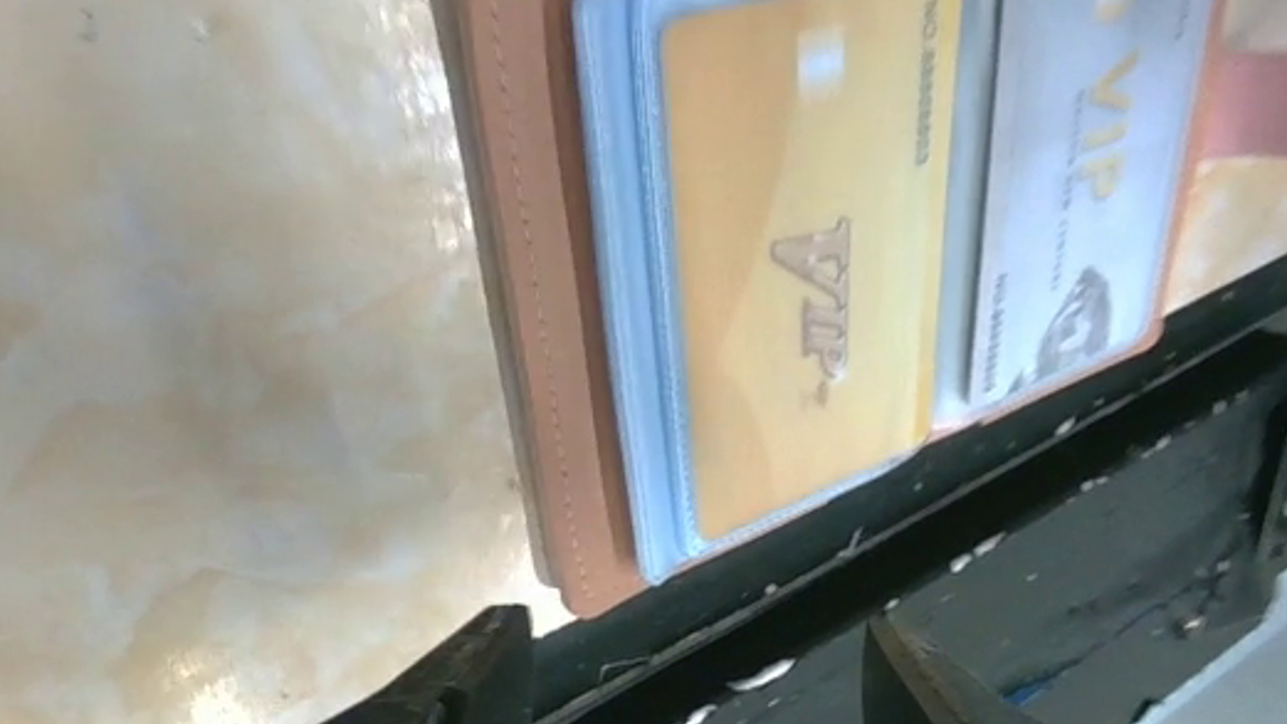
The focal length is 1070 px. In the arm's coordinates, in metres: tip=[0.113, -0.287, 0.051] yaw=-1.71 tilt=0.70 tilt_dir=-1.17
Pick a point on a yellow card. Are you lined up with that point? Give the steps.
Yellow card: at (806, 233)
Going straight down, the gripper lands at: (567, 536)
Offset right in the image: about 0.042 m
Offset up in the image: about 0.044 m
Image right, in the arm's axes = (cos(yaw), sin(yaw)) = (cos(-1.71), sin(-1.71)) = (-0.139, -0.990)
Image up, in the arm's axes = (-sin(yaw), cos(yaw)) = (0.990, -0.139)
Move = offset right * image right + offset up * image up = 0.042 * (-0.139, -0.990) + 0.044 * (0.990, -0.139) = (0.038, -0.048) m
Goal = tip + move = (0.113, -0.287) + (0.038, -0.048) = (0.151, -0.335) m
Length of the move = sqrt(0.038^2 + (-0.048)^2) = 0.061 m
Lined up (within 0.02 m)? 0.061 >= 0.02, so no
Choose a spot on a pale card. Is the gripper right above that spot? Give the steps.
Pale card: at (1083, 159)
Going straight down, the gripper lands at: (567, 536)
Offset right in the image: about 0.109 m
Offset up in the image: about 0.048 m
Image right, in the arm's axes = (cos(yaw), sin(yaw)) = (cos(-1.71), sin(-1.71)) = (-0.139, -0.990)
Image up, in the arm's axes = (-sin(yaw), cos(yaw)) = (0.990, -0.139)
Move = offset right * image right + offset up * image up = 0.109 * (-0.139, -0.990) + 0.048 * (0.990, -0.139) = (0.032, -0.115) m
Goal = tip + move = (0.113, -0.287) + (0.032, -0.115) = (0.145, -0.402) m
Length of the move = sqrt(0.032^2 + (-0.115)^2) = 0.119 m
Lined up (within 0.02 m)? 0.119 >= 0.02, so no
